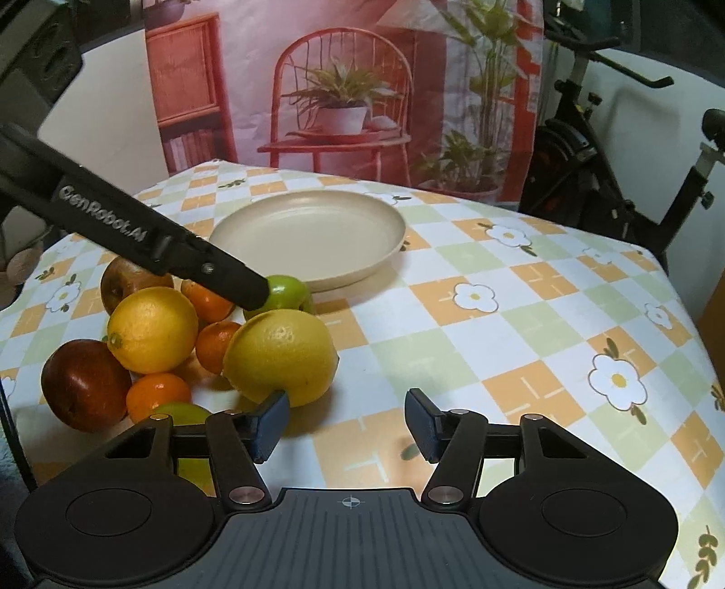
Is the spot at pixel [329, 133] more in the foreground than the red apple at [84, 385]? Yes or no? no
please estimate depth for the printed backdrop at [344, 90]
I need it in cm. ~79.7 cm
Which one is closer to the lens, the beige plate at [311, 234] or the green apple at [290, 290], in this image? the green apple
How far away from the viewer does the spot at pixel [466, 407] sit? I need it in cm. ~18.8 cm
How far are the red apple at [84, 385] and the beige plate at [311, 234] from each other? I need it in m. ~0.261 m
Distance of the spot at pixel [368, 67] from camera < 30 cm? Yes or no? no
